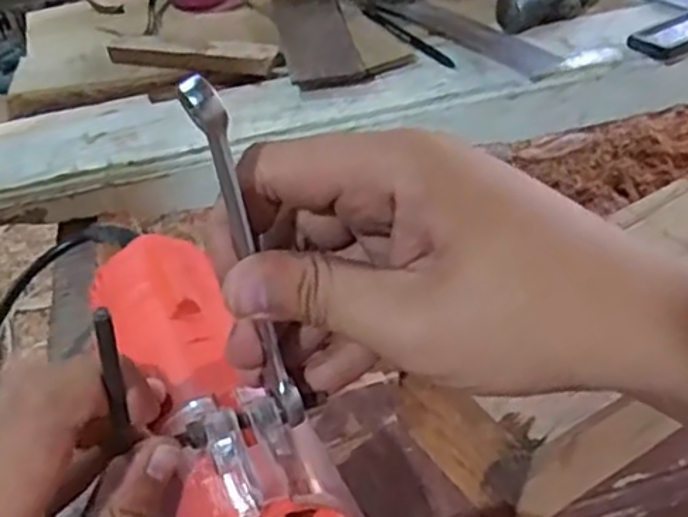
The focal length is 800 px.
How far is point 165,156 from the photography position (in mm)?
582

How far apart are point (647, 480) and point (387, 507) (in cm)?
10.8

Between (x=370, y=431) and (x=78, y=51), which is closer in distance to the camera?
(x=370, y=431)

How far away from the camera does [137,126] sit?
616 mm

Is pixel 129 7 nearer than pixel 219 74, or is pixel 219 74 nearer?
pixel 219 74

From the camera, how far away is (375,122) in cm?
61.2

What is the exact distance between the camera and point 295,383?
0.921 ft

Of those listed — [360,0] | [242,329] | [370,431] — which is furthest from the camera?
[360,0]

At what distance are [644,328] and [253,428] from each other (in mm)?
129

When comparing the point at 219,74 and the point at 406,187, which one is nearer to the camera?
the point at 406,187

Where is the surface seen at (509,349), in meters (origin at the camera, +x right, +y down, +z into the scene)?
(0.046, 0.025, 0.227)

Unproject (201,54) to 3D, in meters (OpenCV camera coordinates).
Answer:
(-0.124, -0.177, 0.680)

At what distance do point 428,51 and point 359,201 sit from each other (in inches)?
18.53

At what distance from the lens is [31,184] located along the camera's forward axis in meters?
0.564

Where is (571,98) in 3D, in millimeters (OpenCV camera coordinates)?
(185, -131, 658)

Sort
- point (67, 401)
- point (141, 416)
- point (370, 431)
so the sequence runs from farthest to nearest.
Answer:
point (370, 431)
point (141, 416)
point (67, 401)

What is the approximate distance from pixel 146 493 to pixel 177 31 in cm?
57.5

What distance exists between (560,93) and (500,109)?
0.050m

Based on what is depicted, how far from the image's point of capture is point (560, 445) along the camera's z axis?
0.959 feet

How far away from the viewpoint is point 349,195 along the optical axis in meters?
0.240

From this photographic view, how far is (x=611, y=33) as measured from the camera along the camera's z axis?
2.280 feet

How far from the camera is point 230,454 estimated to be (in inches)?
10.59

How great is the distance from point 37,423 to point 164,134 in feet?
1.339
